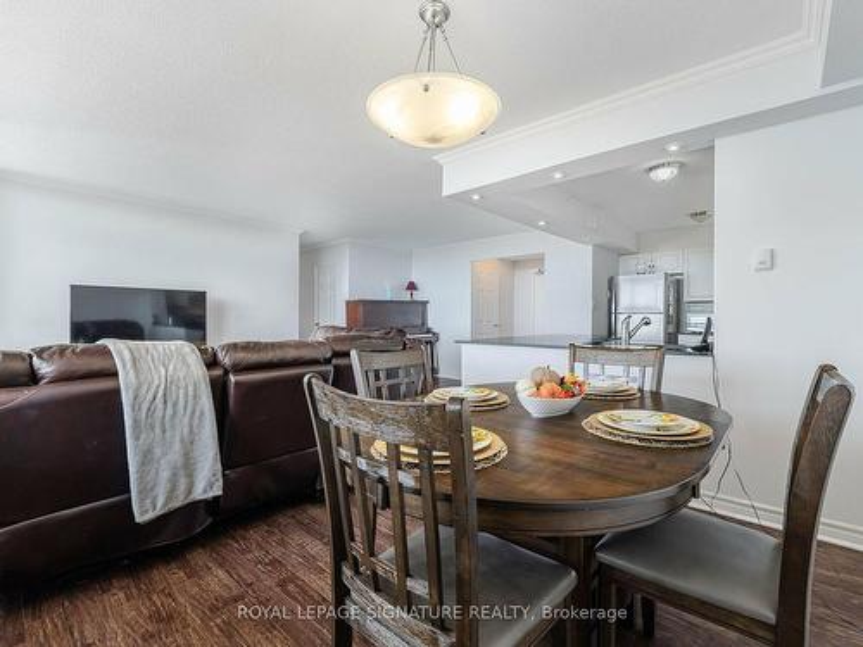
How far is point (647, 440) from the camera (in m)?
1.222
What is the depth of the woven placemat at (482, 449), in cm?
105.8
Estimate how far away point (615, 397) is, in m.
1.830
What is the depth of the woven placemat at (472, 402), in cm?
167.7
